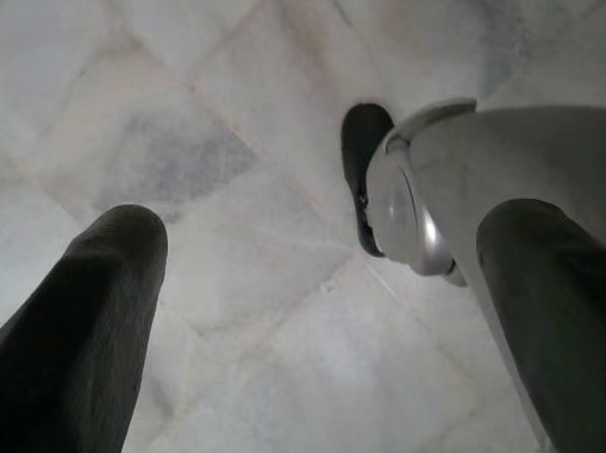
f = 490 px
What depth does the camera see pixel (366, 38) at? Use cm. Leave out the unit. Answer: 55.2
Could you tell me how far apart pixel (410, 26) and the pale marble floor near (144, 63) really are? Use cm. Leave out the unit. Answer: 31.8
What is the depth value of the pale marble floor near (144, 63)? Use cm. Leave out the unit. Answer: 57.1
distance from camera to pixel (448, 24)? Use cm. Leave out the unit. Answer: 54.4
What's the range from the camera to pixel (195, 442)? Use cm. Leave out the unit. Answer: 67.0
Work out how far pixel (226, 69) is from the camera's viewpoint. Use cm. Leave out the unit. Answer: 56.8
